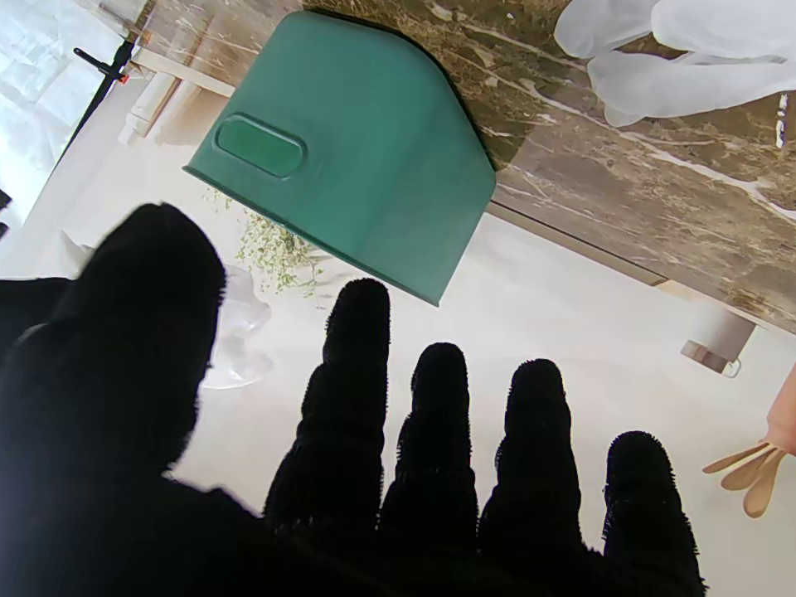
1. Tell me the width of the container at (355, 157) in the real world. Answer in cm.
14.7 cm
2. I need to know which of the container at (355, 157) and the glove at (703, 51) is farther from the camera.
the container
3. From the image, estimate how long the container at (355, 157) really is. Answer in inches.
9.5 in
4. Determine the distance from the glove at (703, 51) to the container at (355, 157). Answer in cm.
18.5 cm
